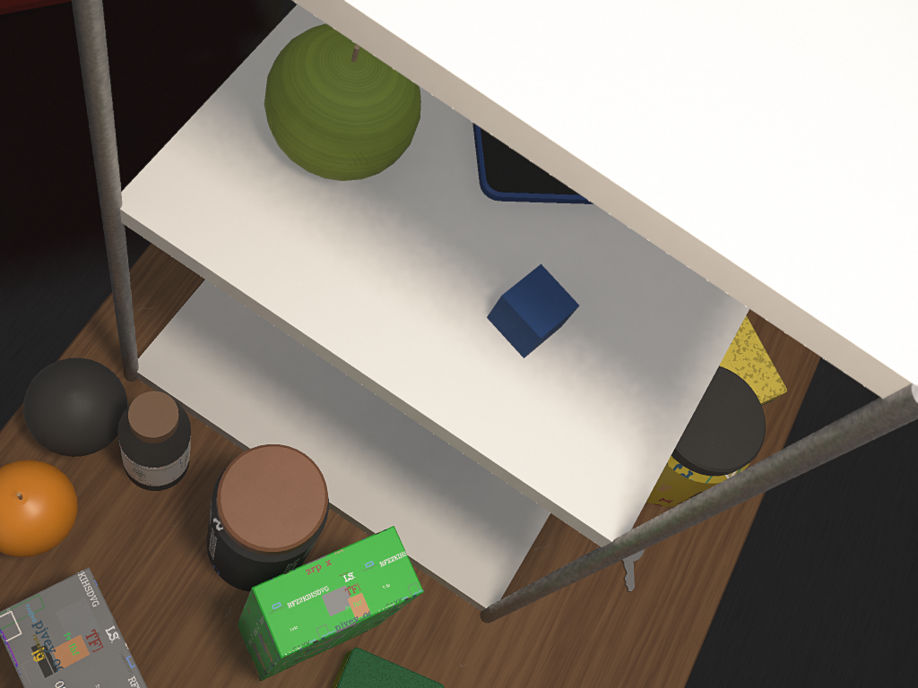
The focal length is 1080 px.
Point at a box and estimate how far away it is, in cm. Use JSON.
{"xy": [326, 602], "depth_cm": 59.1}
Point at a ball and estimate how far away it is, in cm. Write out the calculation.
Position in the image: (74, 407)
Edge pixels: (57, 453), (91, 359)
Size in pixels = √((91 − 57)² + (453 − 359)²) = 100 px
Real size ≈ 6.5 cm
Distance from the camera = focal length × real size / size in pixels = 1080 × 6.5 / 100 = 70.2 cm
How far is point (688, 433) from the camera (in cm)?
75.5
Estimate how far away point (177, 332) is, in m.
0.783
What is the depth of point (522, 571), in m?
0.795
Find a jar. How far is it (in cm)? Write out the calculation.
Position in the image: (265, 514)
Edge pixels: (214, 488), (312, 546)
Size in pixels = √((312 − 214)² + (546 − 488)²) = 114 px
Real size ≈ 6.8 cm
Distance from the camera = focal length × real size / size in pixels = 1080 × 6.8 / 114 = 64.4 cm
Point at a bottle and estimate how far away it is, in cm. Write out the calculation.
Position in the image: (155, 441)
Edge pixels: (119, 441), (190, 441)
Size in pixels = 190 − 119 = 71 px
Real size ≈ 4.3 cm
Distance from the camera = focal length × real size / size in pixels = 1080 × 4.3 / 71 = 65.4 cm
